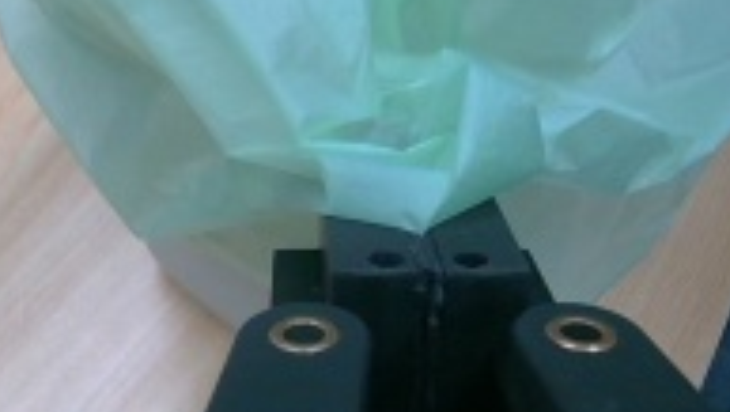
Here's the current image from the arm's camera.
closest to cam between point <312, 360> and point <584, 228>? Point <312, 360>
Distance to point <327, 258> exceeds distance to point <618, 402> by how much (centimetres)? 2.3 cm
whats closer to the camera point <652, 372> or point <675, 323> Point <652, 372>
